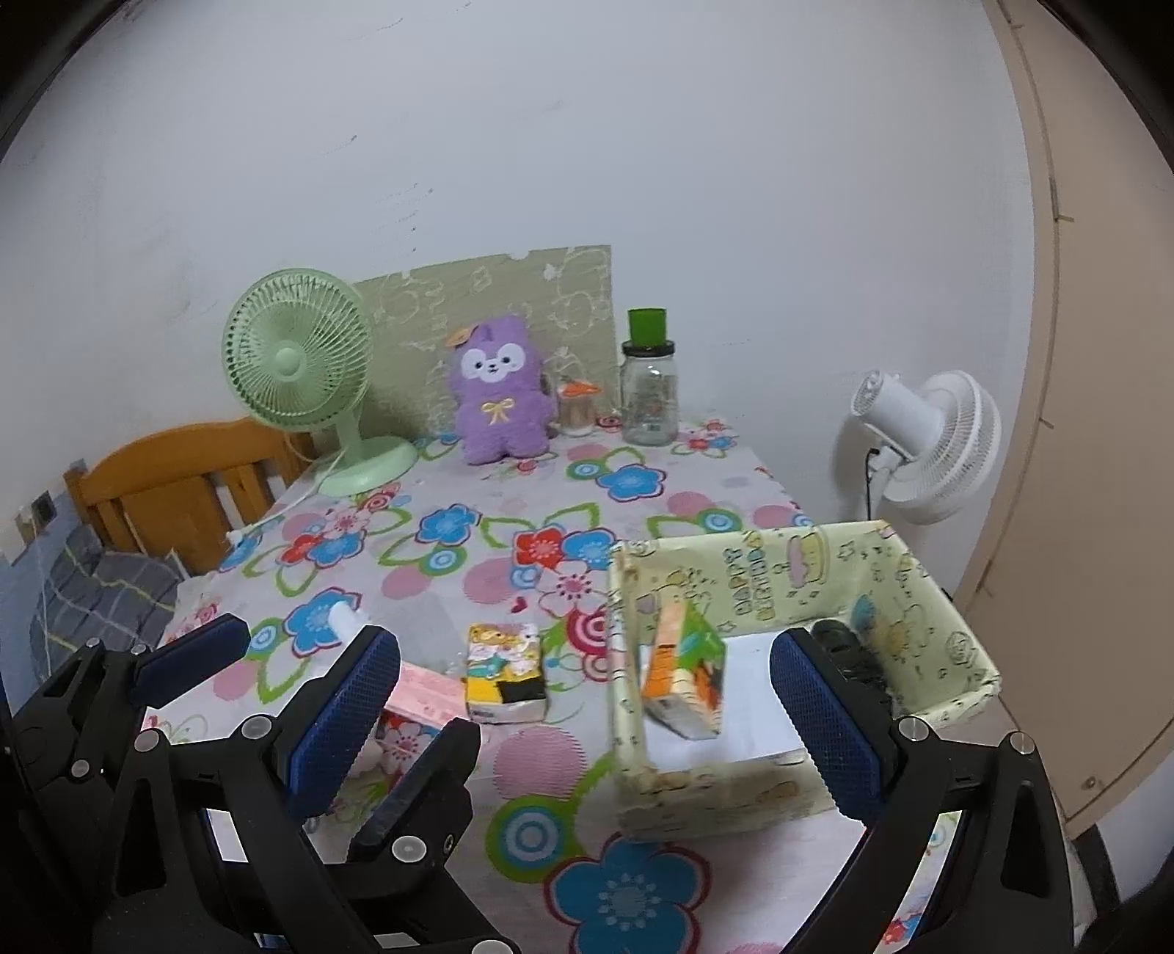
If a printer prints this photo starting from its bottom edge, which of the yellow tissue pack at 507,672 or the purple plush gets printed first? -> The yellow tissue pack
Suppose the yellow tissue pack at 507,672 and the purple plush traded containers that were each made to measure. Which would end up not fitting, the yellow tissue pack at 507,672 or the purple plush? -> The purple plush
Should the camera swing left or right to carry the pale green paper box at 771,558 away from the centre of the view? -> Left
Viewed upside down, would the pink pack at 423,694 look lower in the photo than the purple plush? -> No
